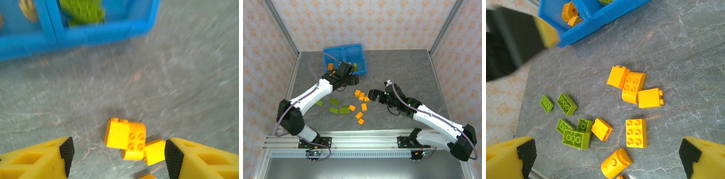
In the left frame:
- How much further along its pointing direction must the tool tip go to reach the level of the blue bin at pixel <108, 31> in cm? Tell me briefly.
- 17.0 cm.
- Determine the vertical component, in the gripper camera image, of the blue bin at pixel <108, 31>'s offset from the gripper's pointing line. [cm] Tell me briefly.
- Around 5.5 cm up, I think.
- Does aligning the hand with the blue bin at pixel <108, 31> involve moving right? Answer yes or no.
- No
